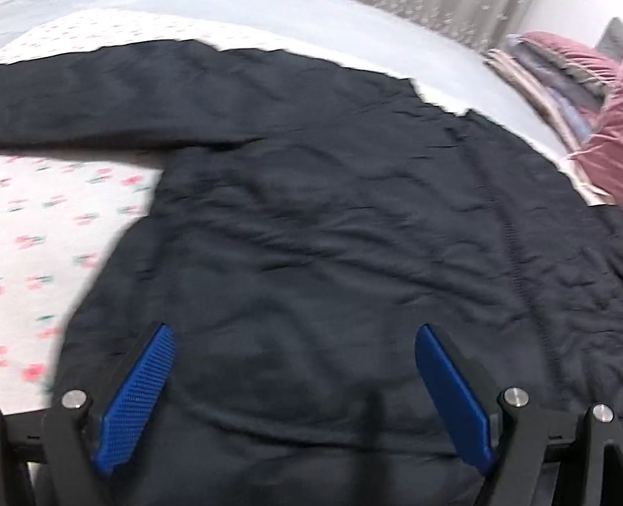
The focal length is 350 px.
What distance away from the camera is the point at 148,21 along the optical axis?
41.4 centimetres

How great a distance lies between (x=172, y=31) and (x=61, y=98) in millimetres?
262

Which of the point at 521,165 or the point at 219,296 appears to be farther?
the point at 521,165

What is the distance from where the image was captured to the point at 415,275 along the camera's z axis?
0.212 metres

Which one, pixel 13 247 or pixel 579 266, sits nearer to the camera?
pixel 13 247

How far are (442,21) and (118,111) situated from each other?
2.391m

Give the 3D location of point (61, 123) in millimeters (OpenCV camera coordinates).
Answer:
(-193, -99, 205)

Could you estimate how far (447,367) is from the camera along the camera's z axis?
90 mm

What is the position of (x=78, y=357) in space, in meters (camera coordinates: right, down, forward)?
(-0.099, 0.046, 0.120)

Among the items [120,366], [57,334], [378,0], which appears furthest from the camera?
[378,0]

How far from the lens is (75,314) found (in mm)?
130

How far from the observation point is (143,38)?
1.179 ft

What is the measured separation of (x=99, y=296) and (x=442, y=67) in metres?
0.874

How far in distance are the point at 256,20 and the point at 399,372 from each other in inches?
24.86

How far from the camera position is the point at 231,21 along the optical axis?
19.59 inches

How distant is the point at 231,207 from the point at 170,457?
5.32 inches

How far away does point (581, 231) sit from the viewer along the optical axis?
36.3 centimetres

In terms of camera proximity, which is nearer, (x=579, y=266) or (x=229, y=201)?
(x=229, y=201)

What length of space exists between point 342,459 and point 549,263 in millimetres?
280

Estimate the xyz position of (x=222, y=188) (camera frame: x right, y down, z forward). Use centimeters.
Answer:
(-5.3, -3.9, 20.2)

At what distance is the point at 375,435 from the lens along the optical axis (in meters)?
0.141

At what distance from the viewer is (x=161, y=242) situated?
16.6 centimetres

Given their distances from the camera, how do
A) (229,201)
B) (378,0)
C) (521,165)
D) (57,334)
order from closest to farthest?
1. (57,334)
2. (229,201)
3. (521,165)
4. (378,0)
